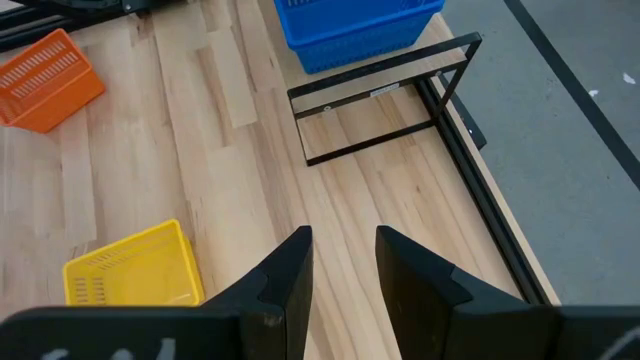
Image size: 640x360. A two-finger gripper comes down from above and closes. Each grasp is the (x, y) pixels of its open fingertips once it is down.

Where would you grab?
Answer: [[132, 266], [138, 228]]

